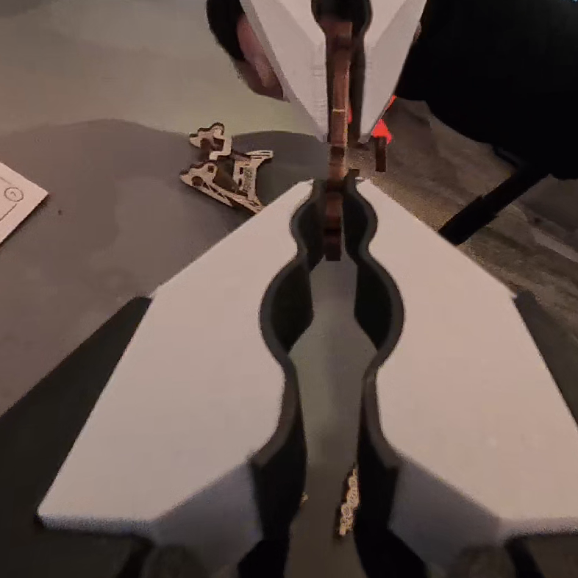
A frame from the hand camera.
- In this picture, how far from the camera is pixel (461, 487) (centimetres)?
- 6.7 centimetres.
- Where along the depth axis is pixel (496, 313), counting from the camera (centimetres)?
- 9.0 centimetres.
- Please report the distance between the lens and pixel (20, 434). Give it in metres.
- 0.077 metres.
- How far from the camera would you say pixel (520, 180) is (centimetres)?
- 65.2 centimetres.
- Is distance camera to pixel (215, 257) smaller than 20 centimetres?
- Yes.
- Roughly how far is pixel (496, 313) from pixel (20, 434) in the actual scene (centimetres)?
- 6.7 centimetres.
